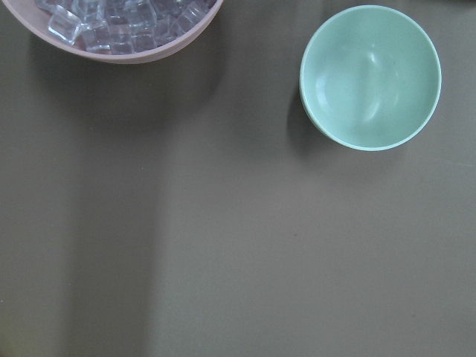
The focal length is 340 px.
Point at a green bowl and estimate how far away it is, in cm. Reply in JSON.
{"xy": [370, 76], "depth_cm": 36.8}
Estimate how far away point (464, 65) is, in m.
0.384
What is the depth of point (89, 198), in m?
0.358
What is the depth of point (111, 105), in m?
0.357
